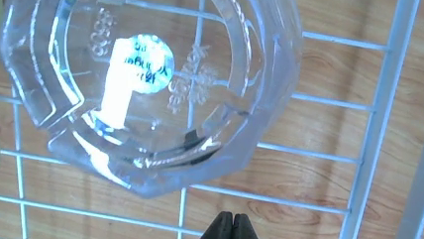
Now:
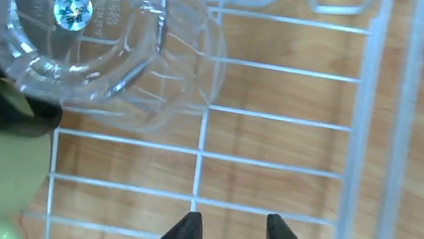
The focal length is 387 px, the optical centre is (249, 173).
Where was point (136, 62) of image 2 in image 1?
moved
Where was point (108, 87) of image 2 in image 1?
moved
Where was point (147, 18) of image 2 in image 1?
moved
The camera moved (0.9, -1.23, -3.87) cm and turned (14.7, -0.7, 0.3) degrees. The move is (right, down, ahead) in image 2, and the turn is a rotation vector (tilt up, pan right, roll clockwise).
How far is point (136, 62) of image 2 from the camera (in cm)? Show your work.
Same point in image 1: it moved, so can't triangulate
Depth: about 12.6 cm
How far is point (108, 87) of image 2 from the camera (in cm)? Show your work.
Same point in image 1: it moved, so can't triangulate
Depth: about 12.7 cm
